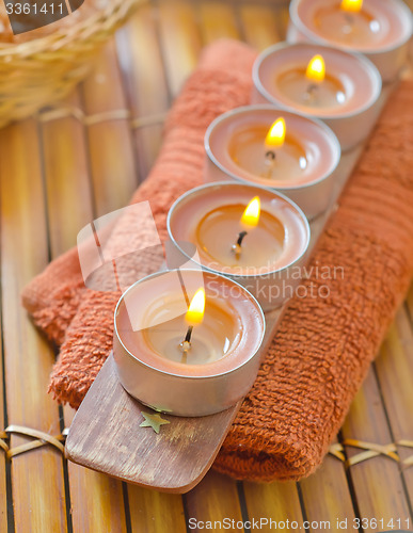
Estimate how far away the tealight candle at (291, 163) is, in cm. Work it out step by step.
Edge pixels: (206, 129), (334, 180)
Physical size ≈ 4.1 cm
Size in pixels = sqrt((334 - 206)^2 + (180 - 129)^2) = 138 px
Focal length ≈ 1740 px
Distance from the camera = focal length * physical size / size in pixels = 1740 * 4.1 / 138 = 51.7 cm
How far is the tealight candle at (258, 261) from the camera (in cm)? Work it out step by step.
Edge pixels: (172, 203), (302, 274)
Physical size ≈ 4.2 cm
Size in pixels = sqrt((302 - 172)^2 + (274 - 203)^2) = 148 px
Distance from the camera = focal length * physical size / size in pixels = 1740 * 4.2 / 148 = 49.4 cm
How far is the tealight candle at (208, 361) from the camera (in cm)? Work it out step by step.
Edge pixels: (112, 341), (263, 341)
Physical size ≈ 4.0 cm
Size in pixels = 263 - 112 = 151 px
Distance from the camera = focal length * physical size / size in pixels = 1740 * 4.0 / 151 = 46.1 cm
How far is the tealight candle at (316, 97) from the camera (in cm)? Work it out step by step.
Edge pixels: (261, 53), (377, 118)
Physical size ≈ 4.1 cm
Size in pixels = sqrt((377 - 261)^2 + (118 - 53)^2) = 133 px
Distance from the camera = focal length * physical size / size in pixels = 1740 * 4.1 / 133 = 53.6 cm
